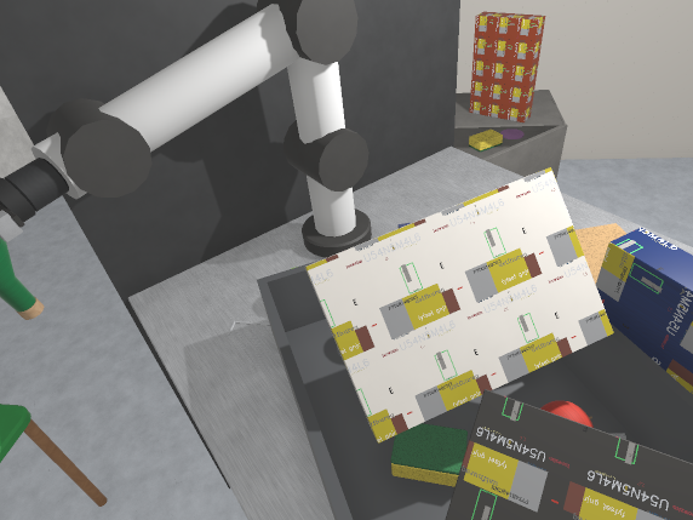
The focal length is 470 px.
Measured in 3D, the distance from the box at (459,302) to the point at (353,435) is 25.2 centimetres.
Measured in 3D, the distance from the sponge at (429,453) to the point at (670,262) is 35.8 centimetres.
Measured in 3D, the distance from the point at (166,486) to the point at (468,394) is 125.7 centimetres.
